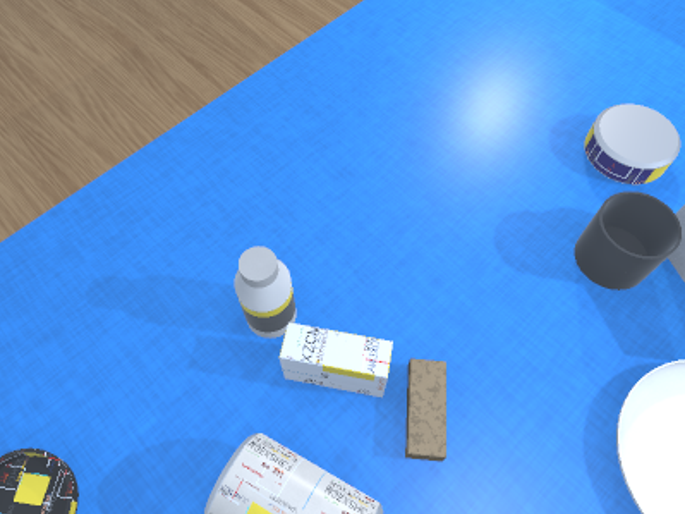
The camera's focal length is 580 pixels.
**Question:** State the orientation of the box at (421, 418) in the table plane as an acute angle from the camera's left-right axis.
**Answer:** approximately 85°

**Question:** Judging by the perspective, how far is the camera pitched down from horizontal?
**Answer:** approximately 62°

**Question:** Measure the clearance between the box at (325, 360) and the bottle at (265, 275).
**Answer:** approximately 14 mm

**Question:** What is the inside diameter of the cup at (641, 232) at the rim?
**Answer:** approximately 63 mm

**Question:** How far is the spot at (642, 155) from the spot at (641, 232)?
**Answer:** approximately 82 mm

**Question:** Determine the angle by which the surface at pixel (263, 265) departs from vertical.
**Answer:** approximately 89°

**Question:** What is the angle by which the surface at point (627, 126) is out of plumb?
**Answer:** approximately 90°

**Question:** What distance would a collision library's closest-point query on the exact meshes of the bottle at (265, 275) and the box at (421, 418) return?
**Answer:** approximately 109 mm

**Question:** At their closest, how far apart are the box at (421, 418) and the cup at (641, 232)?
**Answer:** approximately 169 mm

